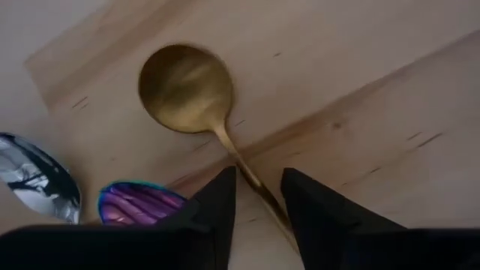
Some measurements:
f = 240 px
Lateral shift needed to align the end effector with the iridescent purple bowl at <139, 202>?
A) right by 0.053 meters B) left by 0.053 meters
B
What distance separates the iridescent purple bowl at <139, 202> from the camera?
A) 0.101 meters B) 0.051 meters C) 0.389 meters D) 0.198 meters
A
